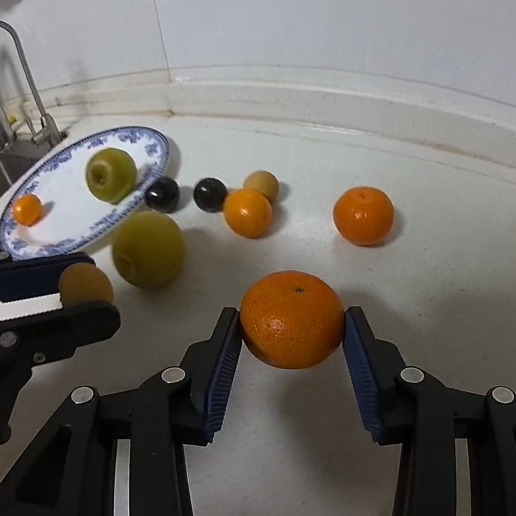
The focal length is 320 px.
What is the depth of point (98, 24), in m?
0.328
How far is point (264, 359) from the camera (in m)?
0.109
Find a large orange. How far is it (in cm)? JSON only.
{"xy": [292, 318], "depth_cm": 10.3}
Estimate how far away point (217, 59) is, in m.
0.329
